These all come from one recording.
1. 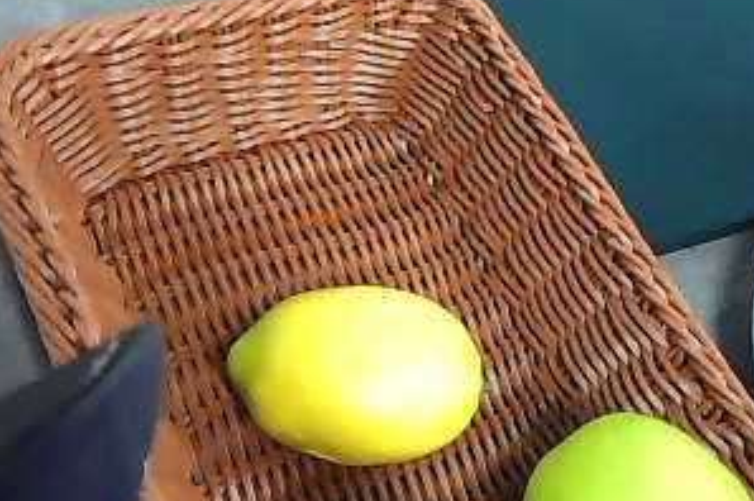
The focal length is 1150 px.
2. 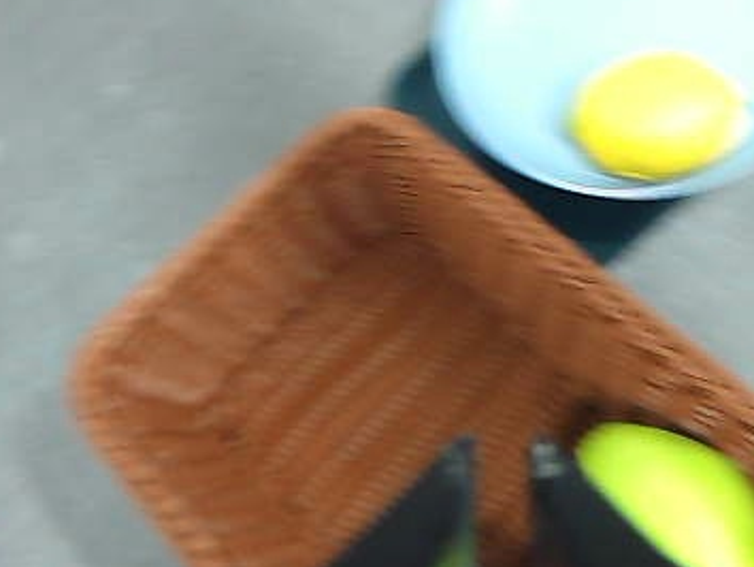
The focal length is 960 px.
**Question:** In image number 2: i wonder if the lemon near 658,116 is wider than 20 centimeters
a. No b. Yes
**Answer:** a

